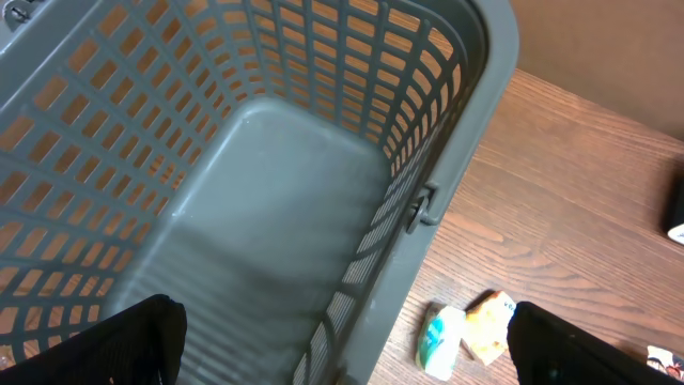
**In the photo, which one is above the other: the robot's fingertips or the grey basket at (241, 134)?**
the grey basket at (241, 134)

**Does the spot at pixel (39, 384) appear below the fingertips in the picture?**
yes

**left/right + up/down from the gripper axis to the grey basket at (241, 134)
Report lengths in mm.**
left by 143 mm and down by 68 mm

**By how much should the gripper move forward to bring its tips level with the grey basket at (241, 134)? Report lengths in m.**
0.402 m

